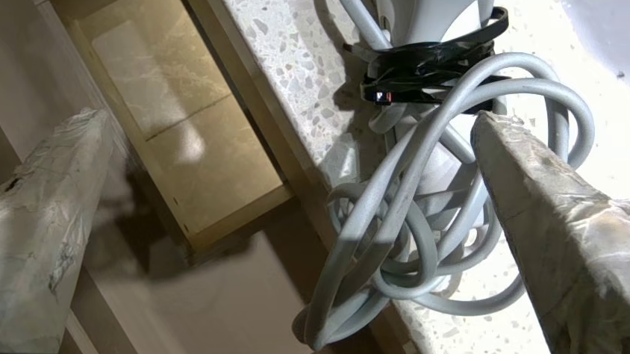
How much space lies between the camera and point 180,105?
719 mm

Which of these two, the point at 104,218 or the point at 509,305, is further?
the point at 104,218

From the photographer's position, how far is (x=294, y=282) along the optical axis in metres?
0.775

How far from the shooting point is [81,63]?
24.16 inches

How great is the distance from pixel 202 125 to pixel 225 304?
11.00 inches

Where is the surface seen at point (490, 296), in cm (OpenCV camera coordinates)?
(7.6, 5.2, 22.5)

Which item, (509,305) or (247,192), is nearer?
(509,305)

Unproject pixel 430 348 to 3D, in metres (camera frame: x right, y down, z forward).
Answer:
(0.050, 0.076, 0.227)

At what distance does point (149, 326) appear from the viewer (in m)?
0.727

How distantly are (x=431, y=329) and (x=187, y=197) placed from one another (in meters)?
0.547

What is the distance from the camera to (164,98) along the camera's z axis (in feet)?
2.341

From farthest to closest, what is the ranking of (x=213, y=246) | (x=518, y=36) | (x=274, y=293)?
(x=274, y=293)
(x=213, y=246)
(x=518, y=36)

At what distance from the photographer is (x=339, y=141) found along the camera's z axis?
20.9 cm

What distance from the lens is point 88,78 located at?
2.034 ft

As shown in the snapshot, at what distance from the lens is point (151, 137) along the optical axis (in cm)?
70.5

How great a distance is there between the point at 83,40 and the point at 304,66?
1.923 feet

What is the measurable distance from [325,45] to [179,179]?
1.805 ft
